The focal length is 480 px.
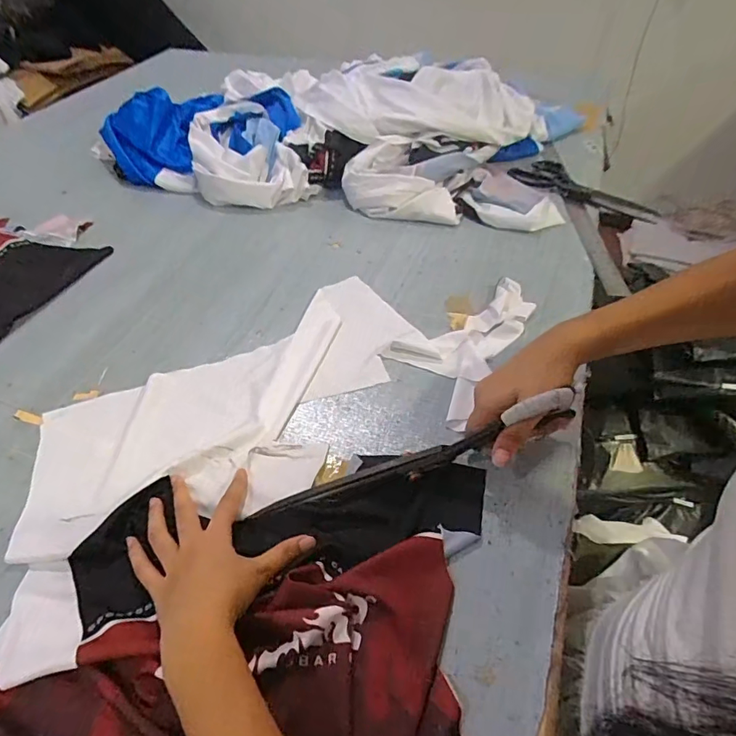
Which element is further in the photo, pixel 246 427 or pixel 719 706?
pixel 246 427

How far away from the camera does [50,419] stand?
471mm

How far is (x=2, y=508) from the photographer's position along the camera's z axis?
16.04 inches

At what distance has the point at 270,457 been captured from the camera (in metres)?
0.45

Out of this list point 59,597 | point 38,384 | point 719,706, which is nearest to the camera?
point 719,706

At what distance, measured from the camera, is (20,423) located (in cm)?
47.3

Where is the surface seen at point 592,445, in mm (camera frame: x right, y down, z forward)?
(470, 166, 1036)

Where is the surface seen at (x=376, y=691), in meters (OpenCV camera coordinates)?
(0.005, 0.218, 0.313)

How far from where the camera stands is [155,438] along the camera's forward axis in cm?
45.8

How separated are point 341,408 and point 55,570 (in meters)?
0.28

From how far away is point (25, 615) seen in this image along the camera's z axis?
1.102ft

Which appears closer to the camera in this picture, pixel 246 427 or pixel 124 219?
pixel 246 427

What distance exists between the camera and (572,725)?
368 mm

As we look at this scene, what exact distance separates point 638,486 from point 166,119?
1174 mm

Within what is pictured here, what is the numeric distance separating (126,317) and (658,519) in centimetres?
105.7

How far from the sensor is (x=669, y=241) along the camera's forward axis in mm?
1785

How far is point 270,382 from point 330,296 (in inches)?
6.23

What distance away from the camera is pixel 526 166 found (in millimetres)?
858

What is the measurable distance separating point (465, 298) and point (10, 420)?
1.763 ft

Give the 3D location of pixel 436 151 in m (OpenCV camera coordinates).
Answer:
(0.111, -0.358, 0.818)

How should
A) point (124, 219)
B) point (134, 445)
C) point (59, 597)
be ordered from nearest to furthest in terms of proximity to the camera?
point (59, 597) → point (134, 445) → point (124, 219)

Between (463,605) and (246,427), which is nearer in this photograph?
(463,605)

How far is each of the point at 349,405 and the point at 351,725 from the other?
0.28 m
